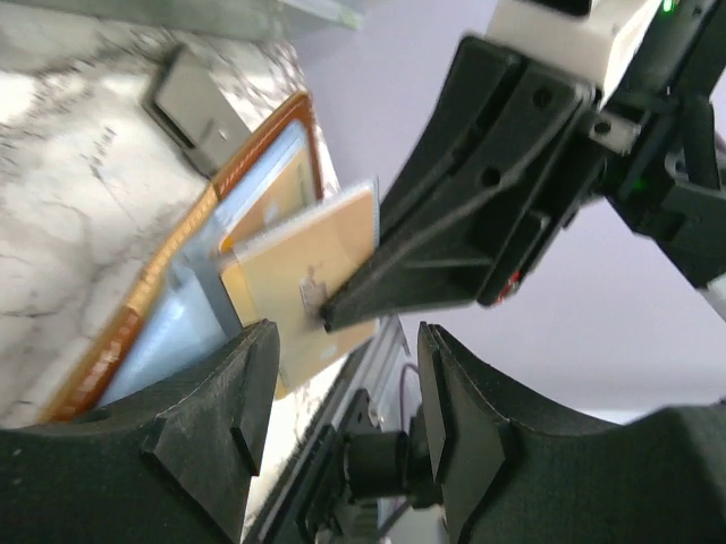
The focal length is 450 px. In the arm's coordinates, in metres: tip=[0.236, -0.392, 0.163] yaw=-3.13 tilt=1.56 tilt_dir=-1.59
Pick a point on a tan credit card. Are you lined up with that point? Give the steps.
Tan credit card: at (284, 272)
Going straight down, the gripper lands at: (40, 403)
Offset right in the image: about -0.027 m (measured parallel to the ground, though from here the point appears right of the landing spot)
Offset up in the image: about 0.009 m
Image right, in the arm's axes = (cos(yaw), sin(yaw)) = (cos(-3.13), sin(-3.13)) = (-1.000, -0.012)
Image up, in the arm's axes = (-sin(yaw), cos(yaw)) = (0.012, -1.000)
Move = offset right * image right + offset up * image up = -0.027 * (-1.000, -0.012) + 0.009 * (0.012, -1.000) = (0.027, -0.009) m
New position = tip + move = (0.236, -0.392) + (0.027, -0.009) = (0.263, -0.401) m
Distance to move = sqrt(0.027^2 + (-0.009)^2) = 0.028 m
Lined up (within 0.02 m)? 0.028 >= 0.02, so no
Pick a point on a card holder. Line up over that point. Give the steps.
Card holder: at (79, 393)
Going straight down, the gripper lands at: (40, 403)
Offset right in the image: about -0.060 m (measured parallel to the ground, though from here the point appears right of the landing spot)
Offset up in the image: about -0.040 m (measured parallel to the ground, though from here the point appears above the landing spot)
Image right, in the arm's axes = (cos(yaw), sin(yaw)) = (cos(-3.13), sin(-3.13)) = (-1.000, -0.012)
Image up, in the arm's axes = (-sin(yaw), cos(yaw)) = (0.012, -1.000)
Move = offset right * image right + offset up * image up = -0.060 * (-1.000, -0.012) + (-0.040) * (0.012, -1.000) = (0.060, 0.041) m
New position = tip + move = (0.236, -0.392) + (0.060, 0.041) = (0.296, -0.351) m
Distance to move = sqrt(0.060^2 + 0.041^2) = 0.073 m
Lined up before the move (within 0.02 m)? 0.073 >= 0.02, so no
